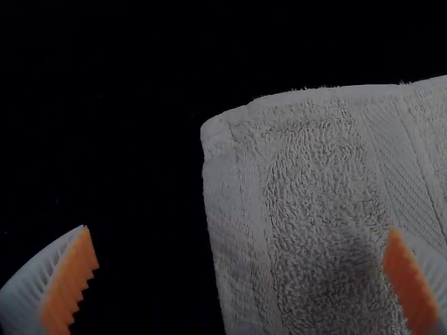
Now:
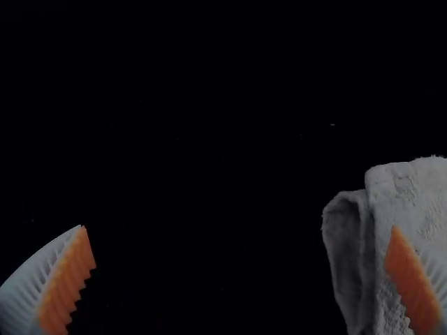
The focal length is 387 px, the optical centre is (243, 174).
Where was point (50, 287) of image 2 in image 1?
on the gripper
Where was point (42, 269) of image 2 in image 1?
on the gripper
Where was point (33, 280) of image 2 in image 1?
on the gripper
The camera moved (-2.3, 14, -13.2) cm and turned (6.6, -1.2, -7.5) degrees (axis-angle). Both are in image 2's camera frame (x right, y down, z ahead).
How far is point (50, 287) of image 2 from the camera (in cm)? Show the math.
Same point in image 1: it moves with the camera, so can't triangulate
Depth ≈ 8.8 cm
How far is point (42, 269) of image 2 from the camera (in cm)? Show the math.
Same point in image 1: it moves with the camera, so can't triangulate
Depth ≈ 9.4 cm
